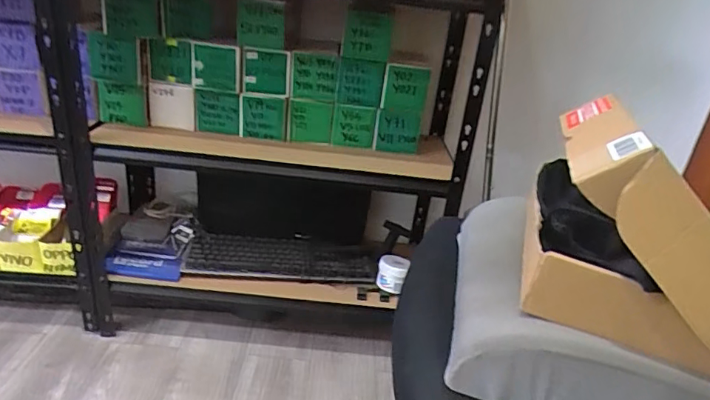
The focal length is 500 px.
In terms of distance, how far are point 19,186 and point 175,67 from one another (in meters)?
0.487

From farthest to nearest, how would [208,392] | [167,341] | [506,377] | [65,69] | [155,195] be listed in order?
1. [155,195]
2. [167,341]
3. [208,392]
4. [65,69]
5. [506,377]

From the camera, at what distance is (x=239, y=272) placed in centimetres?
110.4

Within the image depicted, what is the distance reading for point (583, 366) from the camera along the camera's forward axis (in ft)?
1.489

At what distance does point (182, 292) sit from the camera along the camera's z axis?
106.1 cm

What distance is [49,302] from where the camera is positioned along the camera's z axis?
1145mm

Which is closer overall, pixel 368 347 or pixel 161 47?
pixel 161 47

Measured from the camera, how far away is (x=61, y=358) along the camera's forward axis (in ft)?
3.387

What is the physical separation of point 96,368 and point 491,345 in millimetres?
888

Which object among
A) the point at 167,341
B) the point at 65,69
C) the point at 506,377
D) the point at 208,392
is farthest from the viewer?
the point at 167,341

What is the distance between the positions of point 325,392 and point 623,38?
3.473 ft

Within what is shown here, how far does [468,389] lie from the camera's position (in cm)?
48.4

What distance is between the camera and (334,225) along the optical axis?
1.147m

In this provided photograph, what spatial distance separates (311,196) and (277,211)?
0.109m

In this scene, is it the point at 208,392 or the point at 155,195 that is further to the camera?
the point at 155,195

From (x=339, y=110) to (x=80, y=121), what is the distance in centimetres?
46.4

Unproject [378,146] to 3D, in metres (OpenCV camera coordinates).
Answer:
(0.050, -0.116, 1.072)

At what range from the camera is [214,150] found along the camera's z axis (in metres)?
0.941

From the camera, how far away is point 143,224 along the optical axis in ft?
3.863

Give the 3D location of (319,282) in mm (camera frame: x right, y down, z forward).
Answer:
(-81, 191, 1147)

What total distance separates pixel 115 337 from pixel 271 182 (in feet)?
1.680

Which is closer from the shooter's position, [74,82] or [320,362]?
[74,82]

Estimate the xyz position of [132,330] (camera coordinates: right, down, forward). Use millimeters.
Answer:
(-523, 305, 1164)
